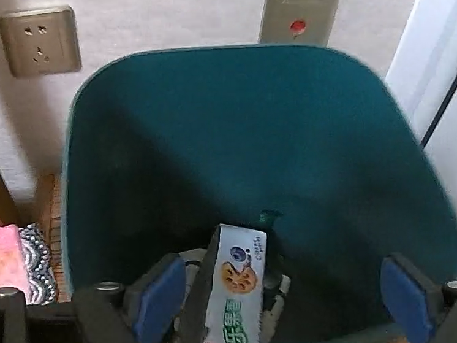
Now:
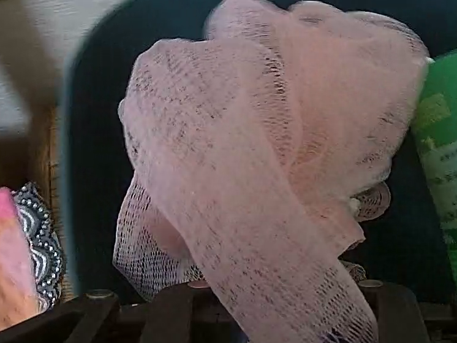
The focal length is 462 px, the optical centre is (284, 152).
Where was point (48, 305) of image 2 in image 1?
hidden
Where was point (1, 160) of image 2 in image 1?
[13, 209]
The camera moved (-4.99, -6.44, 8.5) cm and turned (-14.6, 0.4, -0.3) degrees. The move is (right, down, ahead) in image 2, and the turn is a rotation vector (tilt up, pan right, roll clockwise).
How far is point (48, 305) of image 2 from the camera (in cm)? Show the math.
Same point in image 1: hidden, so can't triangulate
Depth by eye ≈ 36.4 cm
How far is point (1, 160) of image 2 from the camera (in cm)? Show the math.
Same point in image 1: (13, 209)
Lens distortion: too large to triangulate
Depth by eye ≈ 36.6 cm
